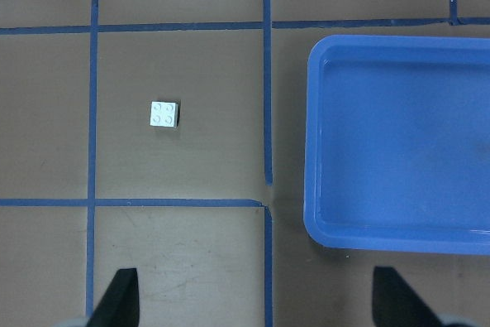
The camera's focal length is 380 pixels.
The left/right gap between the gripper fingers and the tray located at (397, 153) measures 21.0 cm to the right.
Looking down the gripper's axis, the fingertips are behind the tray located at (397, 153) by 34.2 cm.
